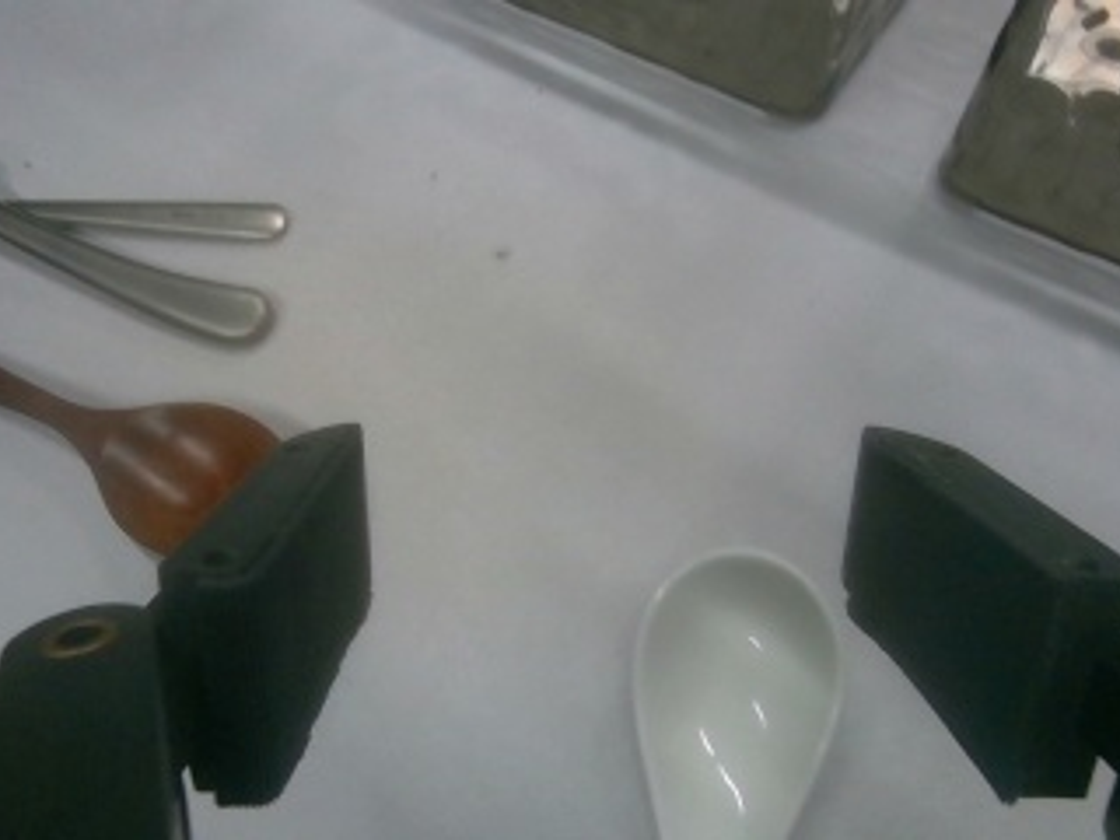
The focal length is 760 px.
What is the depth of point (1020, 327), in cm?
19.0
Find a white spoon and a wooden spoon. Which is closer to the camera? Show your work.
White spoon: pixel (736, 684), depth ~ 17.0 cm
Wooden spoon: pixel (169, 453), depth ~ 19.4 cm
Depths: 17.0 < 19.4
Answer: white spoon
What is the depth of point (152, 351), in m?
0.229
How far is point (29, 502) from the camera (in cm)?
21.7
